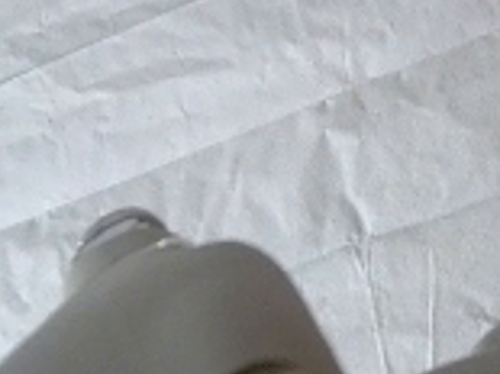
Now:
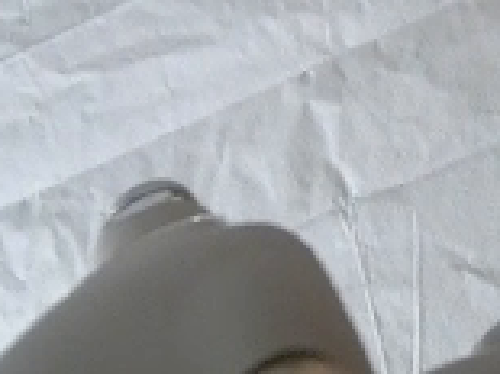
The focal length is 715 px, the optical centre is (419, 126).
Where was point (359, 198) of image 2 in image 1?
[374, 236]
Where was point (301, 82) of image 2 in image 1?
[319, 111]
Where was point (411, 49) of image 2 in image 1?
[434, 83]
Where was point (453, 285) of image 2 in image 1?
[469, 332]
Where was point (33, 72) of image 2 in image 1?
[49, 89]
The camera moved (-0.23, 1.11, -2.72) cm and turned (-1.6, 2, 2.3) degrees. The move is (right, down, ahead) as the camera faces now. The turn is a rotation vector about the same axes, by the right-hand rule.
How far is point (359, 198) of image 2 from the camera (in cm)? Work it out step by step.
Match in image 1: (374, 236)
Lens distortion: small, but non-square pixels can throw off triangulation
Depth ≈ 58.5 cm
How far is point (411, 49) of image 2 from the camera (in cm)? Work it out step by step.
Match in image 1: (434, 83)
Lens distortion: small, but non-square pixels can throw off triangulation
Depth ≈ 58.9 cm
